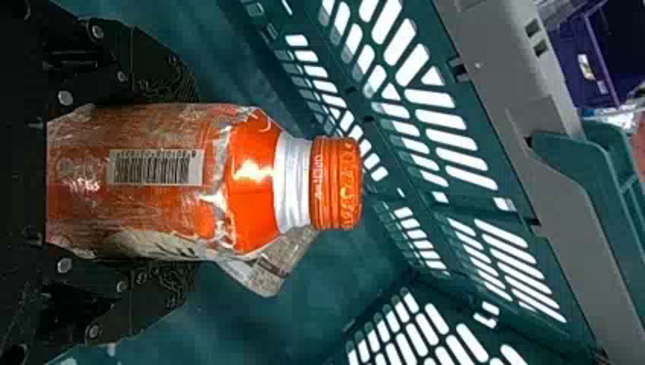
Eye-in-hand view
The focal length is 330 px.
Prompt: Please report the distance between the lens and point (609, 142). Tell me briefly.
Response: From where the picture was taken, point (609, 142) is about 13.0 centimeters away.

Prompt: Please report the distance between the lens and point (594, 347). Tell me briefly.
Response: From where the picture was taken, point (594, 347) is about 19.8 centimeters away.

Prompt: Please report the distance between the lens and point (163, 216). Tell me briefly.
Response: From where the picture was taken, point (163, 216) is about 13.0 centimeters away.

